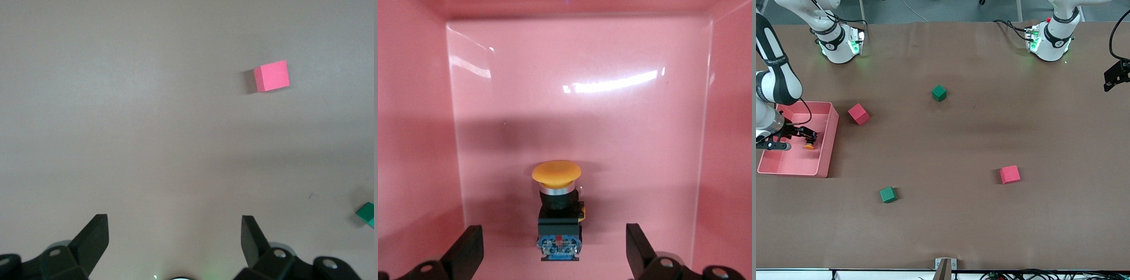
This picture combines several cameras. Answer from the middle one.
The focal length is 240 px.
**How far must the end effector move forward until its tips are level with the button at (557, 202)?
a. 0.079 meters
b. 0.048 meters
c. 0.029 meters**
c

**What translation, sideways and vertical only, points the jaws at the button at (557, 202)?**
Right by 0.001 meters, up by 0.008 meters

